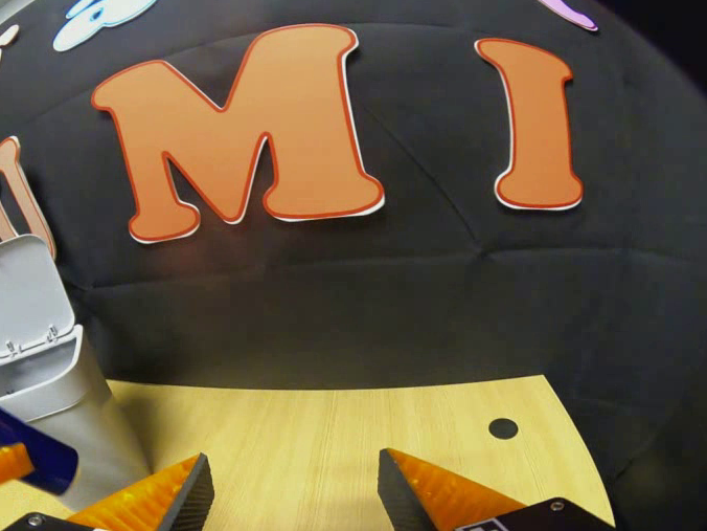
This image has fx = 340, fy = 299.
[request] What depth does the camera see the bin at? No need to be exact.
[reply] Around 10 in.
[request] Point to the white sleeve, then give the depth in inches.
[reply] I can't spot any white sleeve.
